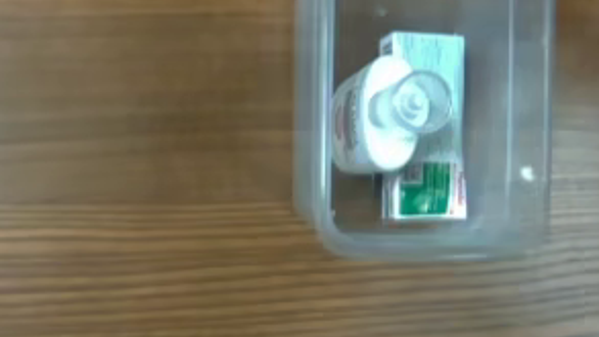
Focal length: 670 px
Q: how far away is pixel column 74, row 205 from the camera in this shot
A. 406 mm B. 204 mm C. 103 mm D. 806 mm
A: A
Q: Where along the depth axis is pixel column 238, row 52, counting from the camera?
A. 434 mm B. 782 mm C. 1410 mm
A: A
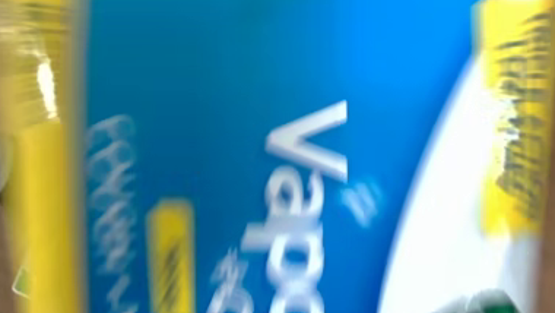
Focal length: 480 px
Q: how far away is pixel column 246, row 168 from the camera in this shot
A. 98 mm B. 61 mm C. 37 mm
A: B
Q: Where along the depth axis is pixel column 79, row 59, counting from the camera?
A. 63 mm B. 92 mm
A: A
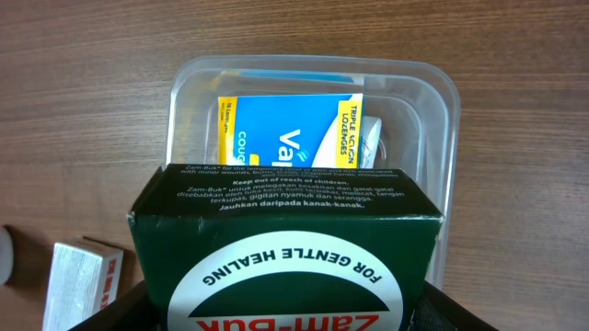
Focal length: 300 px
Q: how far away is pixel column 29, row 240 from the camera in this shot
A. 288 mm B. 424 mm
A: A
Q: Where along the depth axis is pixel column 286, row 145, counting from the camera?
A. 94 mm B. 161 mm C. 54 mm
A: B
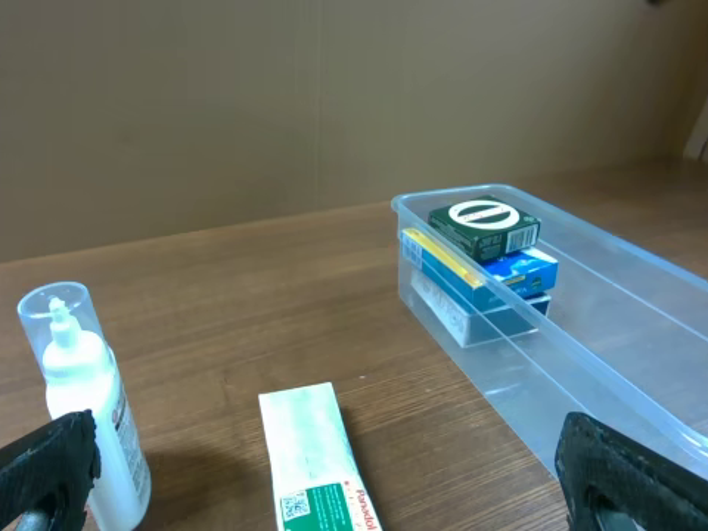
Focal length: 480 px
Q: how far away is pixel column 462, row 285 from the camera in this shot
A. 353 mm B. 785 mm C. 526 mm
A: A
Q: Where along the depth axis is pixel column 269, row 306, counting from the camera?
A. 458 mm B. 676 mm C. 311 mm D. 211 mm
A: A
